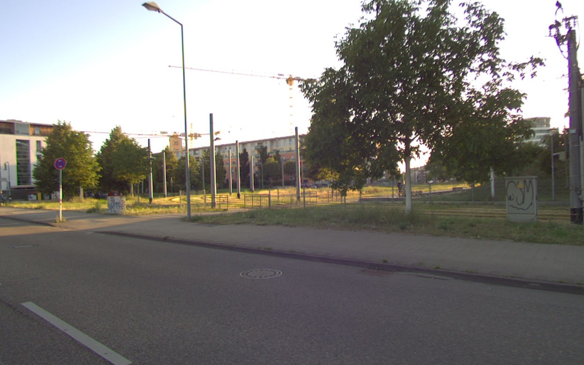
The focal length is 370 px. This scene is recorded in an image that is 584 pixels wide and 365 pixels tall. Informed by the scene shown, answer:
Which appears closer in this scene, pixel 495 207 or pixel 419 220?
pixel 419 220

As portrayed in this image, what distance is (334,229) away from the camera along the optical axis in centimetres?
1161

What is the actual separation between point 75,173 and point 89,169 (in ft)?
5.75

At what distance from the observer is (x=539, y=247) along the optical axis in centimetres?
772

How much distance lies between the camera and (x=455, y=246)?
27.3ft

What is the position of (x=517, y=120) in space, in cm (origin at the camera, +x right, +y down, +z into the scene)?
(600, -159, 989)

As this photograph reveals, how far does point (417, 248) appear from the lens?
8172 mm

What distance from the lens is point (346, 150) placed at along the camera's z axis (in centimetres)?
1190

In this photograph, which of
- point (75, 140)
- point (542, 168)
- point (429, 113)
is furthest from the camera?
point (75, 140)

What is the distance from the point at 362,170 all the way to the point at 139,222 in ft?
34.2

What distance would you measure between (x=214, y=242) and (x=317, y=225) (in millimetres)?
3870

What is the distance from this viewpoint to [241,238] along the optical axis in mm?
10718

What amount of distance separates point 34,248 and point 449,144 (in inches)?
487

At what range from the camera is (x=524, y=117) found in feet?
32.5

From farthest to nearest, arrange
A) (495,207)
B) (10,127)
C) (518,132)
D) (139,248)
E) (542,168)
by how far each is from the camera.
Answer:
(10,127) > (542,168) > (495,207) > (518,132) > (139,248)

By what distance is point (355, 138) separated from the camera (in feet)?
43.8

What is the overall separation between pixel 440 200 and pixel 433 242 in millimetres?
19432

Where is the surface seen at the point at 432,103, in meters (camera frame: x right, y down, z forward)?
(4.49, -2.46, 11.84)

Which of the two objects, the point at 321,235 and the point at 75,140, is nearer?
the point at 321,235

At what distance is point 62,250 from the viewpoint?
9.87m

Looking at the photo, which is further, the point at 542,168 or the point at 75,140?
the point at 75,140

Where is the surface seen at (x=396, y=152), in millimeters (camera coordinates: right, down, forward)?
(3193, -892, 11275)

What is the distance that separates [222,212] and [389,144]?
12.5m
